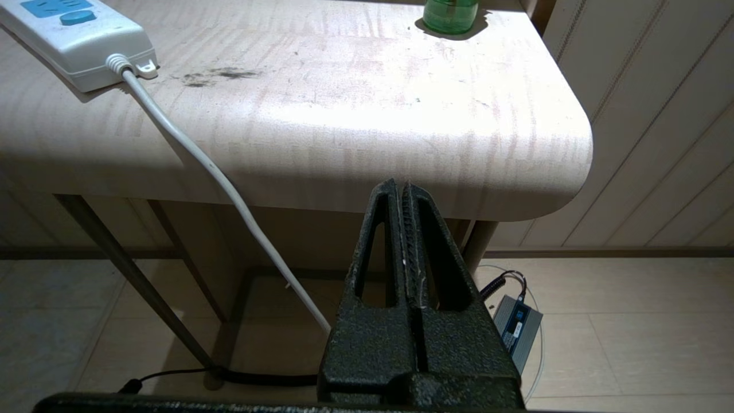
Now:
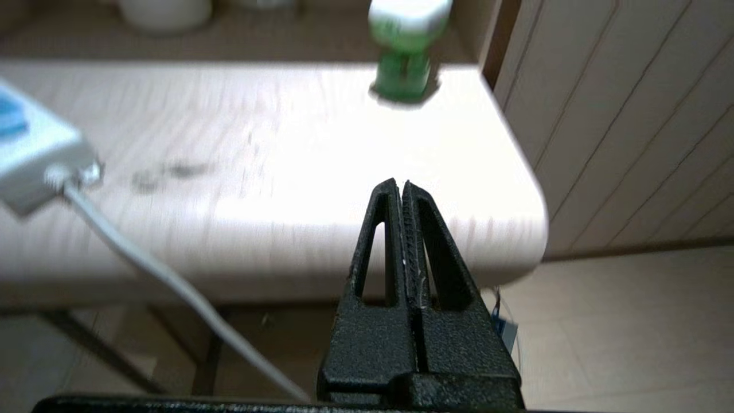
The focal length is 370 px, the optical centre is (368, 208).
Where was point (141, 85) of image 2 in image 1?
[195, 11]
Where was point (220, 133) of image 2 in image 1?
[268, 49]
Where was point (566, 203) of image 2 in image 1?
[606, 193]
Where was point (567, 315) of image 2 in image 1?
[598, 311]
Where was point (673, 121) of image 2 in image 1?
out of view
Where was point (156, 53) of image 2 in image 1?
out of view
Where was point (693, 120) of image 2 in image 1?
out of view
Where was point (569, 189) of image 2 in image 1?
[610, 177]
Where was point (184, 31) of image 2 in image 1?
out of view
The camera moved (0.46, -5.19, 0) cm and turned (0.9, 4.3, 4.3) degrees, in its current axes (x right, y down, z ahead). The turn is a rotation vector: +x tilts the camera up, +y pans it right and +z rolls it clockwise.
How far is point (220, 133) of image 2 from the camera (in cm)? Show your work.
Match in image 1: (268, 49)
Lens distortion: small
With the camera's turn undone = (268, 49) rotated by (-0.9, -4.3, -4.3) degrees = (227, 61)
Shift in y = 61 − 133 = -72 px
Pixels from centre = 61 − 208 = -147 px
Depth = (focal length × move down − pixels from centre × move ahead) ÷ shift = (370 × (-5.19) − (-147) × 0) ÷ (-72) = (-1920.3 − 0) ÷ (-72) = -1920.3 ÷ (-72) = 26.7 cm
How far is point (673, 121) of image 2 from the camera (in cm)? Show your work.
Match in image 1: out of view, so can't triangulate
Depth by eye ≈ 74.6 cm
